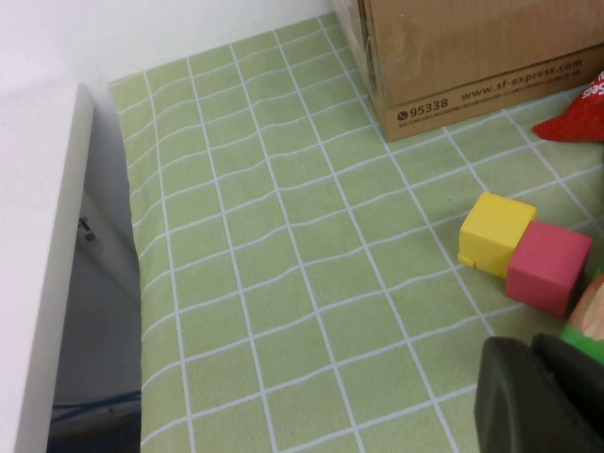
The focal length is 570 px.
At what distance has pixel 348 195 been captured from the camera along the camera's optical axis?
0.44 metres

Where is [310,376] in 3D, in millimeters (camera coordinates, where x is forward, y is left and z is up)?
(356, -7, -89)

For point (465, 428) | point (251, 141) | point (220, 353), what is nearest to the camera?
point (465, 428)

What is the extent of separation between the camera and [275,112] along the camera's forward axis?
521 millimetres

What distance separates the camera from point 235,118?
0.53 metres

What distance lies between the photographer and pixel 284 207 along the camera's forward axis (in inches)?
17.60

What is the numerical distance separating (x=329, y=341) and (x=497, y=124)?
0.23 metres

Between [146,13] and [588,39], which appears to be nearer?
[588,39]

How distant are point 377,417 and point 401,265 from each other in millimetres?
107

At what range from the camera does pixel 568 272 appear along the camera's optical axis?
325 mm

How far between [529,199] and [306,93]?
0.23 metres

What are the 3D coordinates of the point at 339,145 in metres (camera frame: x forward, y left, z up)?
(0.478, -0.034, 0.074)

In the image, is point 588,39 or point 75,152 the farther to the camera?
point 75,152

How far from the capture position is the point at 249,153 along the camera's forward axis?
494 millimetres

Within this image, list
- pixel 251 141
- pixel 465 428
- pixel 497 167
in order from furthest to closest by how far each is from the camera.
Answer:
1. pixel 251 141
2. pixel 497 167
3. pixel 465 428

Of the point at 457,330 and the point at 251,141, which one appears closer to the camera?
the point at 457,330

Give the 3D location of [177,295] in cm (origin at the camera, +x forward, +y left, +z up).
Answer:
(41.6, 8.8, -4.5)

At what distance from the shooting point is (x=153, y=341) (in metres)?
0.40

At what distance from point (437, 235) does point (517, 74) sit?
0.14 meters

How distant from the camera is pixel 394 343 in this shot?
1.174 ft

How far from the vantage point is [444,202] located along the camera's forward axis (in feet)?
1.38

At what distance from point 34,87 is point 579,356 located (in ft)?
2.03

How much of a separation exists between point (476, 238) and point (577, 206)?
90 millimetres
